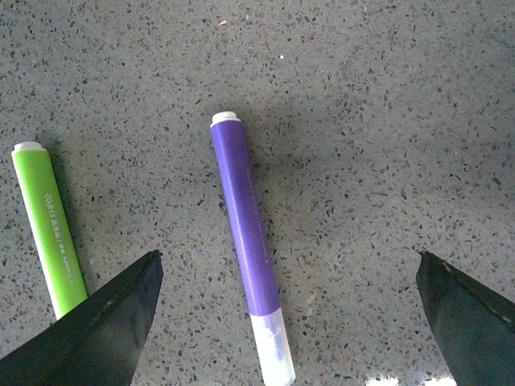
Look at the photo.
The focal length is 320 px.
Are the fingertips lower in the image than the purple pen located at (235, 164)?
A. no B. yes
B

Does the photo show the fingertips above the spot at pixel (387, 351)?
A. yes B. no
A

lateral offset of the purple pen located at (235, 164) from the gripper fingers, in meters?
left by 0.019 m

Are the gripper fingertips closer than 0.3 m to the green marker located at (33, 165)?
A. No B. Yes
B

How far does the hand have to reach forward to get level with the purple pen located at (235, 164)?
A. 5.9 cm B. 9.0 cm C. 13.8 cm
A

